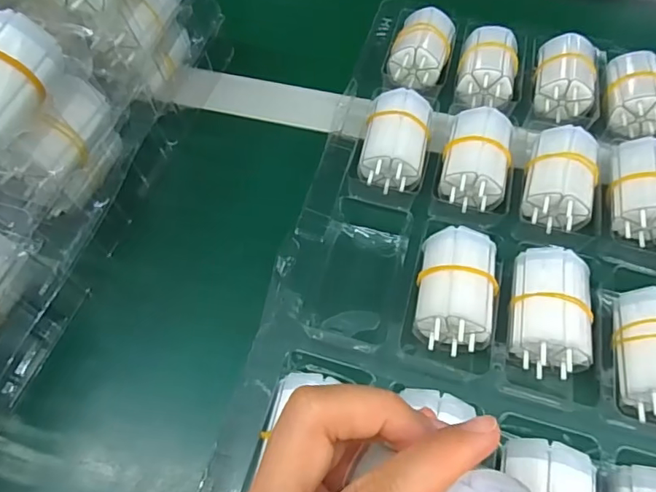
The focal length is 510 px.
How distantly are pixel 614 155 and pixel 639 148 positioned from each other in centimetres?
1.4

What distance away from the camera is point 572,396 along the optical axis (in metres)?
0.269

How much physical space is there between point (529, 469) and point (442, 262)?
0.104m

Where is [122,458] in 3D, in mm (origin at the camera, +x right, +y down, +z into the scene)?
(-100, 104, 247)

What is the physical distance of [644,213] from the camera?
0.968 feet

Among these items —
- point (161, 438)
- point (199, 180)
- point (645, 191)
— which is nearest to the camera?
point (161, 438)

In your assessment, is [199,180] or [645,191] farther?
[199,180]

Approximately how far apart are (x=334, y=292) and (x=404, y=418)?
5.31 inches

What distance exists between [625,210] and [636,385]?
4.12 inches

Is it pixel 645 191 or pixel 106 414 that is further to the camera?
pixel 645 191

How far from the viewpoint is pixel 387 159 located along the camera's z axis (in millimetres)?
307

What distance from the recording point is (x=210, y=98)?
1.196 feet

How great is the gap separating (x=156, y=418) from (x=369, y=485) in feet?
0.504

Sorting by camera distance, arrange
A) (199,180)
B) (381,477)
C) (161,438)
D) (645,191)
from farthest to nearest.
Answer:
(199,180) > (645,191) > (161,438) > (381,477)

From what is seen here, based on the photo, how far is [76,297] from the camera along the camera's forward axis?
0.279 metres

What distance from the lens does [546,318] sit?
0.259m

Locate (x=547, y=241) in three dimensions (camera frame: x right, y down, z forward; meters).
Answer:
(0.132, -0.003, 0.310)

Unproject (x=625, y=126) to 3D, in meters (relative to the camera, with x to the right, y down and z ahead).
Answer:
(0.202, -0.082, 0.350)

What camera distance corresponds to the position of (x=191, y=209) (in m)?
0.340

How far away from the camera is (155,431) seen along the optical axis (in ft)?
0.834

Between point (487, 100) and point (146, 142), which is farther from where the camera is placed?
point (487, 100)

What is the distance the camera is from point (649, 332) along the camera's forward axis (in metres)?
0.259

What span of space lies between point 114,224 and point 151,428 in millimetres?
120
